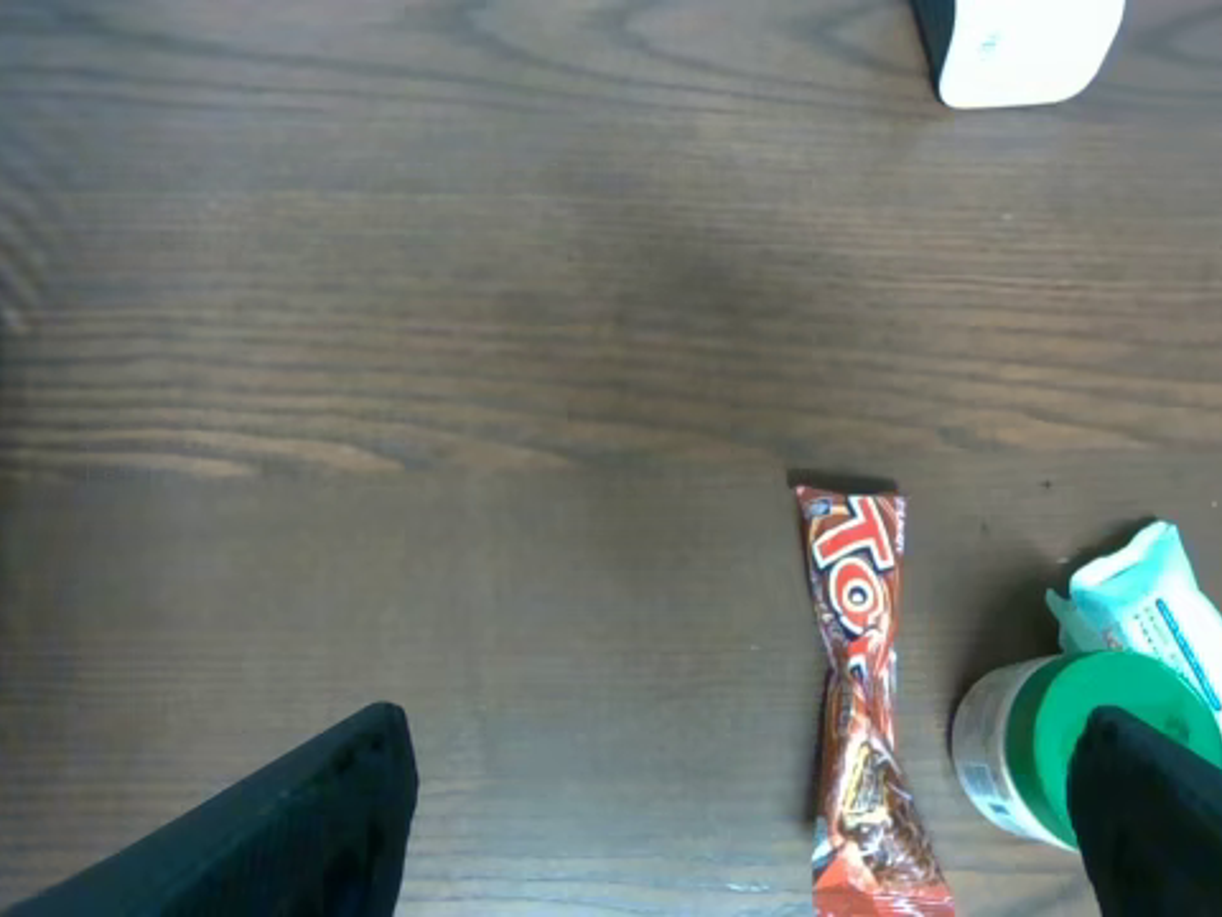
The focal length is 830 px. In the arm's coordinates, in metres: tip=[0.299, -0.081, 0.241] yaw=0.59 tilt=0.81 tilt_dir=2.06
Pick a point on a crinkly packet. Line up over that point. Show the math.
Crinkly packet: at (874, 864)
Where the gripper would land: (665, 758)
Offset right in the picture ≈ 0.075 m
Offset up in the picture ≈ -0.036 m
Picture right, in the arm's axes = (cos(yaw), sin(yaw)) = (cos(0.59), sin(0.59)) = (0.831, 0.556)
Picture up, in the arm's axes = (-sin(yaw), cos(yaw)) = (-0.556, 0.831)
Move = offset right × picture right + offset up × picture up = 0.075 × (0.831, 0.556) + (-0.036) × (-0.556, 0.831) = (0.082, 0.012) m
Goal = tip + move = (0.299, -0.081) + (0.082, 0.012) = (0.381, -0.069) m
Distance to move = √(0.082² + 0.012²) = 0.083 m
Already lined up (within 0.02 m)? 0.083 ≥ 0.02, so no
